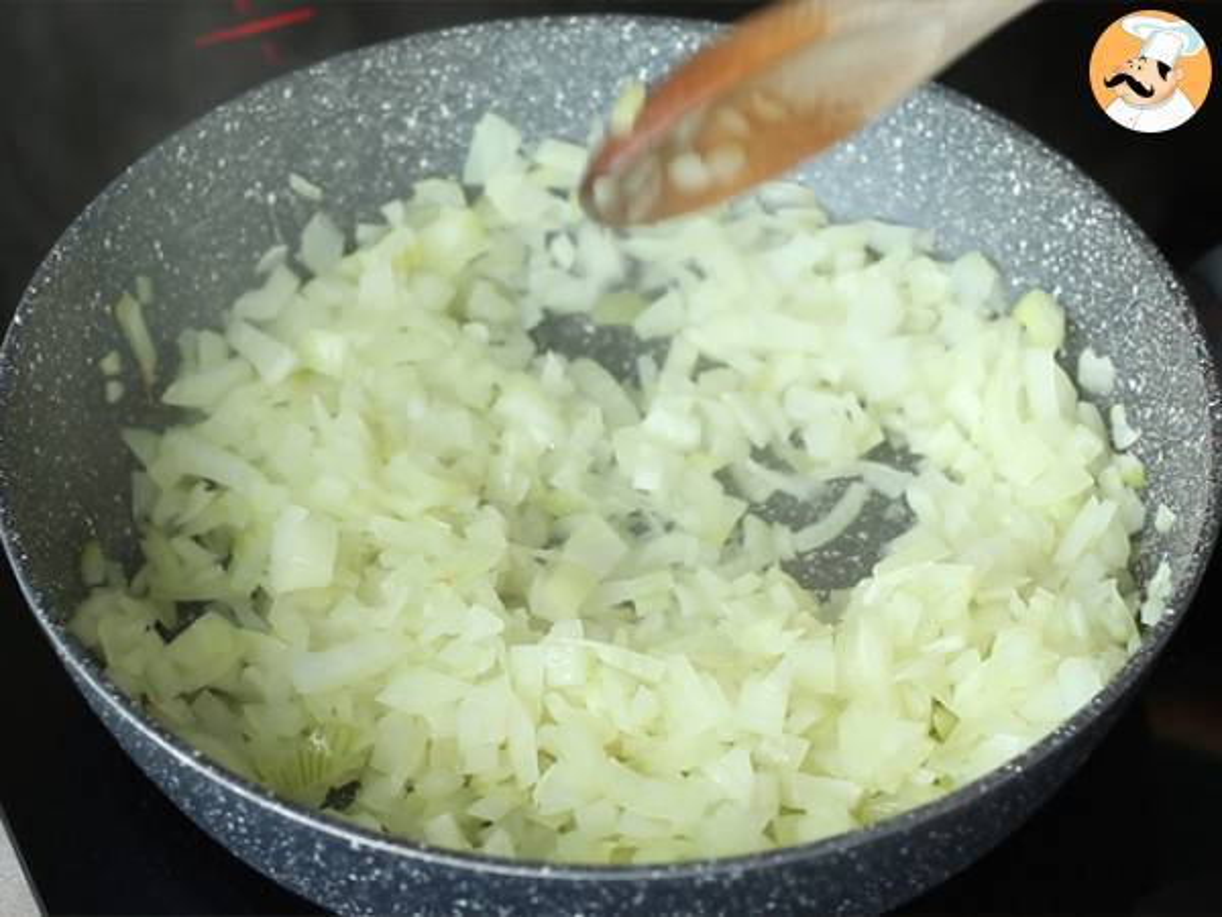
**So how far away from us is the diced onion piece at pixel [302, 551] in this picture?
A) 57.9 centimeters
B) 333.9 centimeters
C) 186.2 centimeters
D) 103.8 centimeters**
A

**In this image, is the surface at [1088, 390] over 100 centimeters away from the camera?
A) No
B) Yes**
A

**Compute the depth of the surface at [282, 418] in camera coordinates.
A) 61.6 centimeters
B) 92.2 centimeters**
A

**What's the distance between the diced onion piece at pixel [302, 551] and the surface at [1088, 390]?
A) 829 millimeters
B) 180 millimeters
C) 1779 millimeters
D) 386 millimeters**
B

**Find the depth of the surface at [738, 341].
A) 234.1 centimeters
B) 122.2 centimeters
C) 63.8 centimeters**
C

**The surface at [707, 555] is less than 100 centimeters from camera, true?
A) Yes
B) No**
A

